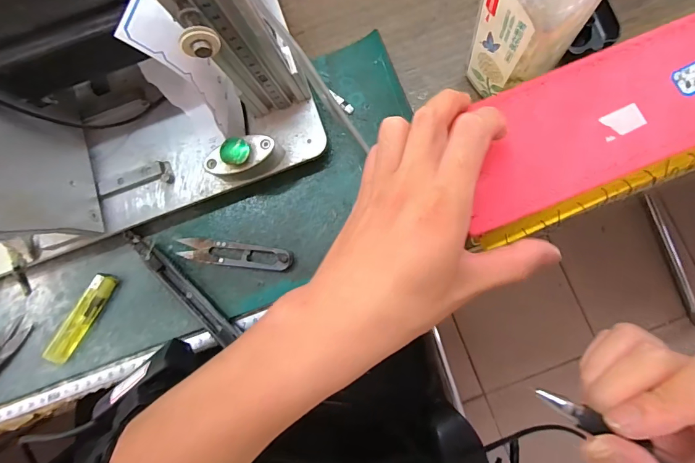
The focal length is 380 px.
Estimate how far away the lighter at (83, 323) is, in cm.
32.8
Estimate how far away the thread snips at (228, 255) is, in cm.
33.1
